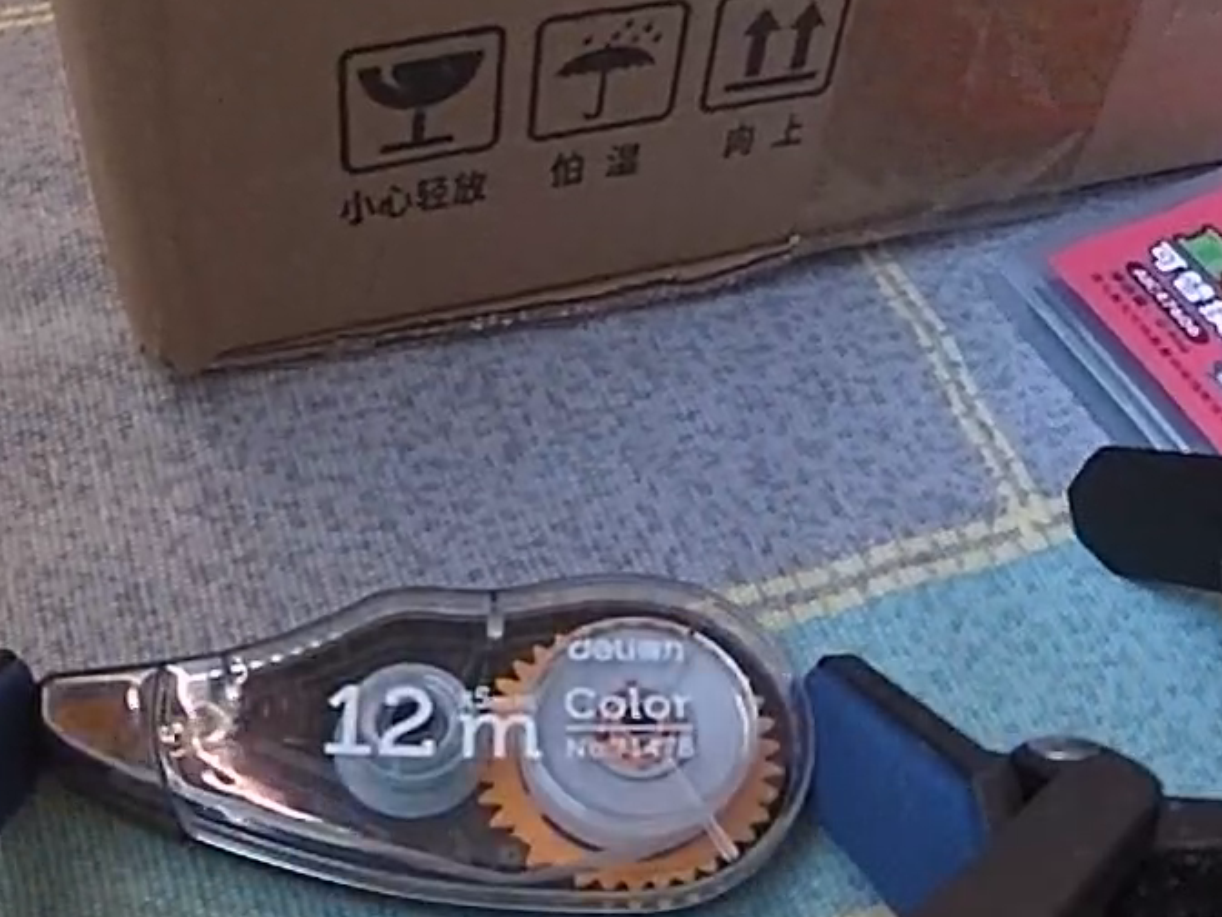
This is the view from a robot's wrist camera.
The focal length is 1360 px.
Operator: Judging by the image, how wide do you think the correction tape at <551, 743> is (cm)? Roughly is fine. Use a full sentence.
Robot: The correction tape at <551, 743> is approximately 3 cm in width.
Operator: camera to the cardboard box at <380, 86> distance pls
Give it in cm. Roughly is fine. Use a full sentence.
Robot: From the lens, the cardboard box at <380, 86> is about 16 cm away.
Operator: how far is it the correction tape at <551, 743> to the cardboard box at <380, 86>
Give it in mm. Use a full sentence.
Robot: The estimated distance from the cardboard box at <380, 86> to the correction tape at <551, 743> is 77 mm.
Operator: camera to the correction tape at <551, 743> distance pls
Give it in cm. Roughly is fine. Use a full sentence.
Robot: The distance from the camera to the correction tape at <551, 743> is 13 cm.
